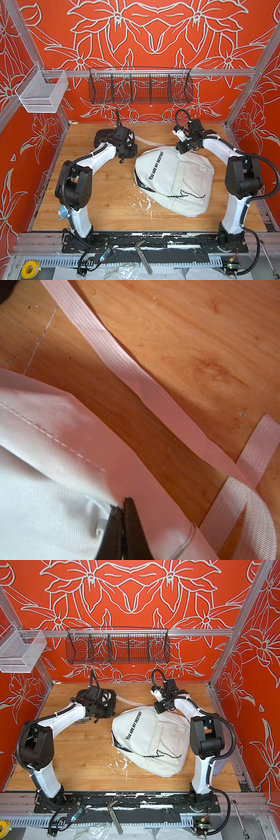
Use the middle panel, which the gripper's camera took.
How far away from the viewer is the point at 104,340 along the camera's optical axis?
194 millimetres

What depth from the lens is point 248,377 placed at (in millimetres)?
192

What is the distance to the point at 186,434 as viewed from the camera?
18.8cm

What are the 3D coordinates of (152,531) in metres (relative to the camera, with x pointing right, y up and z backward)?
(0.007, -0.063, -0.101)

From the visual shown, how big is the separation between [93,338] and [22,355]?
0.096 m

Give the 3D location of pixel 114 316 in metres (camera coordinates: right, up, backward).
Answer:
(-0.032, 0.120, -0.196)

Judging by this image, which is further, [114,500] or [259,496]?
[259,496]

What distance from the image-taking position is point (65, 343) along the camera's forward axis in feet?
0.636

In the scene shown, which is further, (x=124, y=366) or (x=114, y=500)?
(x=124, y=366)

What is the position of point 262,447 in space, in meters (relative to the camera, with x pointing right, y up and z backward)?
(0.129, -0.027, -0.188)

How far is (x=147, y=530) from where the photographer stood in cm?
9.9

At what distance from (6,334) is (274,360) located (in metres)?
0.328

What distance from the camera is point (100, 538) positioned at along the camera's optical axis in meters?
0.125

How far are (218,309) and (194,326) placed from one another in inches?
1.33

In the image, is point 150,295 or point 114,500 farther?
point 150,295

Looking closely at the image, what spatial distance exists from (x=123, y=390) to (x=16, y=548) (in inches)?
6.28

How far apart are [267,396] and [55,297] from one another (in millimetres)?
278

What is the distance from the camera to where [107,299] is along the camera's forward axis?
0.648ft

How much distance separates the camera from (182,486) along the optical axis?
0.603 ft

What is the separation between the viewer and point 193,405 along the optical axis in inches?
7.48

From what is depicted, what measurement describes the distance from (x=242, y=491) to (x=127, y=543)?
0.542 feet
